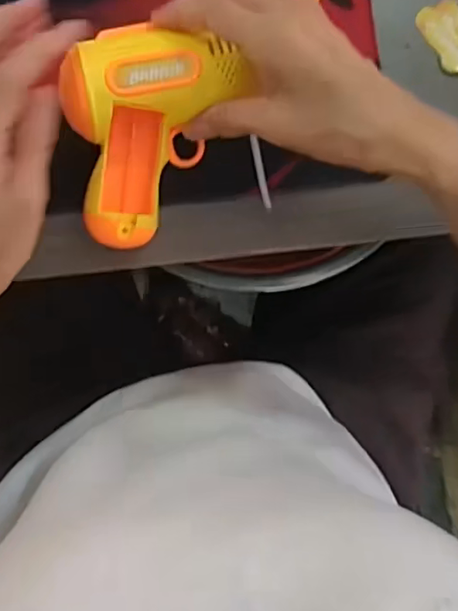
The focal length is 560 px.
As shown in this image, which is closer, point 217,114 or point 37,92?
point 37,92

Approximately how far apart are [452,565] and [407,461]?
0.975 feet

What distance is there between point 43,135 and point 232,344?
0.360 metres

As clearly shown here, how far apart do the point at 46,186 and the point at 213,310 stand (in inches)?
12.92

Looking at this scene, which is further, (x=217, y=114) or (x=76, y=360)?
(x=76, y=360)

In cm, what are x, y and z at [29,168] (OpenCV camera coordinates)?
(-10.1, -6.9, 26.9)

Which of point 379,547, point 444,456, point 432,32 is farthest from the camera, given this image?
point 444,456

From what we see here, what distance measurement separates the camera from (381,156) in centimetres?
27.6

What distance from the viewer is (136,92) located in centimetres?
29.3

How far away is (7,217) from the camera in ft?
0.887

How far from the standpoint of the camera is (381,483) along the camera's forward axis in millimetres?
415

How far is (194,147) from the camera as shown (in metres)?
0.332

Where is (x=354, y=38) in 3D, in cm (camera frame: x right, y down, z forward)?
(8.6, -18.4, 37.9)

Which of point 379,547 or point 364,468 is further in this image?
point 364,468

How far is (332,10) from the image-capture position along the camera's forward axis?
0.374 meters

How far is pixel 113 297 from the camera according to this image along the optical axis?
0.515 m

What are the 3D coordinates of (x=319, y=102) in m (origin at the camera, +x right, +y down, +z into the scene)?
(0.044, -0.099, 0.271)

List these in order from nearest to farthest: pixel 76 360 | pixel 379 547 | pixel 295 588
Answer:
pixel 295 588, pixel 379 547, pixel 76 360

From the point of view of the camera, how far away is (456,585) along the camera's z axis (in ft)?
0.761

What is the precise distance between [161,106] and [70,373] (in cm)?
26.6

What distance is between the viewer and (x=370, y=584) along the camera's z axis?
22.5 cm

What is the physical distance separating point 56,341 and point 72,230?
0.560ft

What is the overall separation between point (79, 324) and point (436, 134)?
1.087ft
